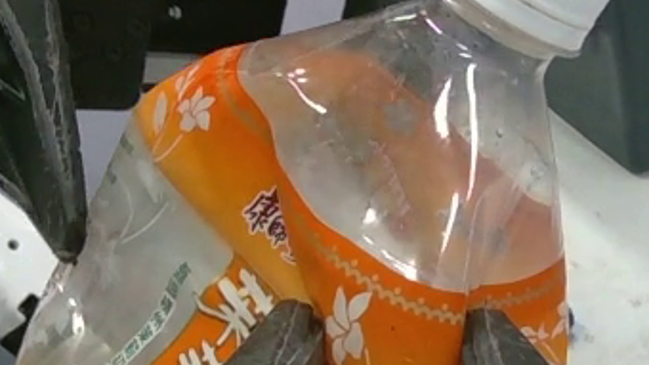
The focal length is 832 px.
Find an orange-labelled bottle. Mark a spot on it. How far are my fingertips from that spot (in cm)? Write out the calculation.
Where the fingertips would meet: pixel (391, 324), depth: about 14.9 cm
Orange-labelled bottle: pixel (369, 188), depth: about 14.1 cm
Forward = object depth - fingertip depth = 14.1 - 14.9 = -0.8 cm
Right of the fingertips: about -0.4 cm
Down from the fingertips: about -2.4 cm
Total distance = sqrt(forward^2 + right^2 + down^2) = sqrt((-0.8)^2 + (-0.4)^2 + (-2.4)^2) = 2.6 cm
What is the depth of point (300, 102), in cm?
14.6
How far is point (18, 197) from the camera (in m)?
0.19
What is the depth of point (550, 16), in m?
0.14
